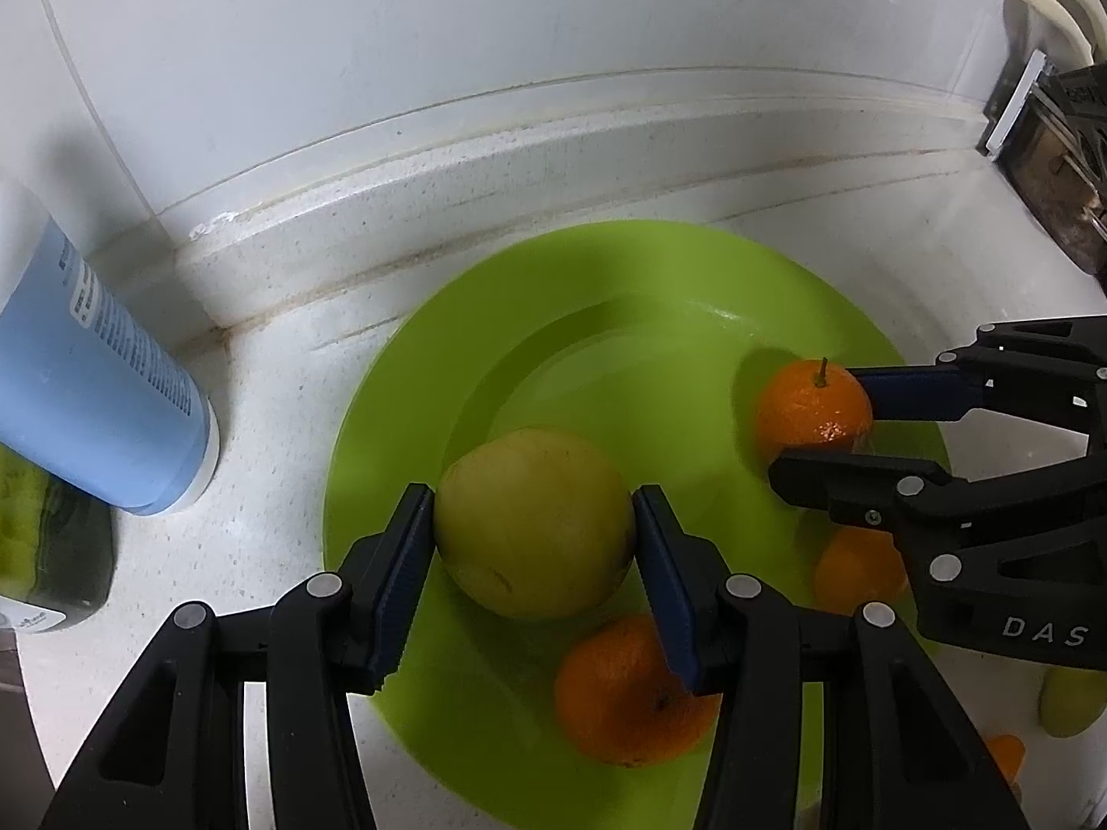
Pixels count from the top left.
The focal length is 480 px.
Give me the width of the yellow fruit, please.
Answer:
It's about 1.8 inches across.
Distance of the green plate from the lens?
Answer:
Looks like 5.8 inches.
